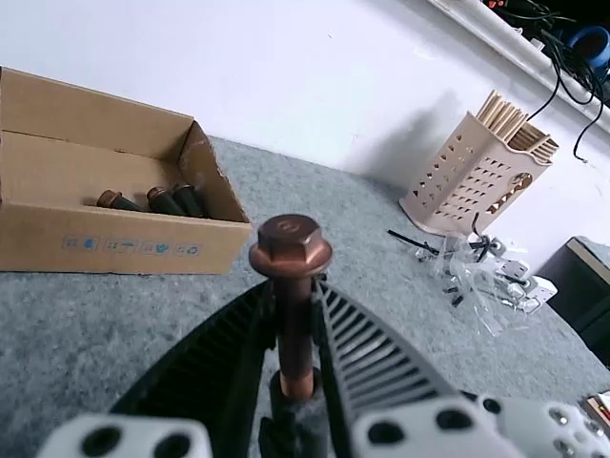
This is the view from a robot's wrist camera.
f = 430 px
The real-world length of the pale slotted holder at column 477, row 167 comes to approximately 8.7 in.
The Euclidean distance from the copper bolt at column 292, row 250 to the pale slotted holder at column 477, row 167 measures 19.8 in.
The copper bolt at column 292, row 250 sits 4.4 in from the camera.
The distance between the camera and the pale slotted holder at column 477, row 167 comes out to 21.8 in.
